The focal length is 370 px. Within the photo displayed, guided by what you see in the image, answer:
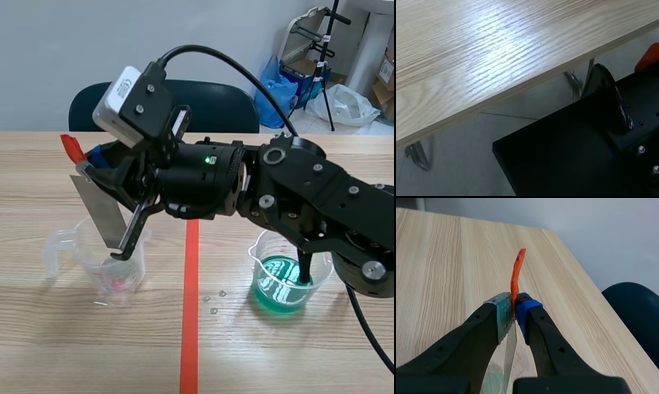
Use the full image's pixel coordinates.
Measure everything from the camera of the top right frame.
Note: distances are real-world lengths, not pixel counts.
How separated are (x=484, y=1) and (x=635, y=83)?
0.313 m

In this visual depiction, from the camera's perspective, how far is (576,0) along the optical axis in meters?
0.328

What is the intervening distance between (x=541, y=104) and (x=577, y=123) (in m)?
0.551

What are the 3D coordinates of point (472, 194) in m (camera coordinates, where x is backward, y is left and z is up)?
(-0.945, 0.142, -0.247)

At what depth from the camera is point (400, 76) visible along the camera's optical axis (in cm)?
27.7

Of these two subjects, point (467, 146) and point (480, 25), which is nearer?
point (480, 25)

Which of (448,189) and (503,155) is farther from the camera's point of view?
(448,189)

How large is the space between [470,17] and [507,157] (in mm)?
250

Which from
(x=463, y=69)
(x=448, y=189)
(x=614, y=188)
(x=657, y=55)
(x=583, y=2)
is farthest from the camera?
(x=448, y=189)

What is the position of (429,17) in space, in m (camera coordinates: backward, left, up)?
(-0.305, 0.084, 0.069)

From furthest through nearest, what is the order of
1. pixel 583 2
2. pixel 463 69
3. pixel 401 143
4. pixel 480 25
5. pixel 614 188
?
1. pixel 614 188
2. pixel 583 2
3. pixel 480 25
4. pixel 463 69
5. pixel 401 143

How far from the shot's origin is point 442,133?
3.297 ft

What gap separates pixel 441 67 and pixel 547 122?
0.267 m

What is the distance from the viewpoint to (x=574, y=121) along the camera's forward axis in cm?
52.7

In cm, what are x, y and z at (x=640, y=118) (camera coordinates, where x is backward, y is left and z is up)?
(-52.9, -15.5, -2.8)

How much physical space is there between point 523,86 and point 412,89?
86mm

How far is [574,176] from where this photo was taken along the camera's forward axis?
0.496 m

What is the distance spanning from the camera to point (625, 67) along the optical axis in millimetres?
1030

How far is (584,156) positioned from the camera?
1.663ft

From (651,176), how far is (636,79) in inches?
5.73

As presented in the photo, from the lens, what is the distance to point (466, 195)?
0.942 metres

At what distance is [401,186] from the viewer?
36.69 inches
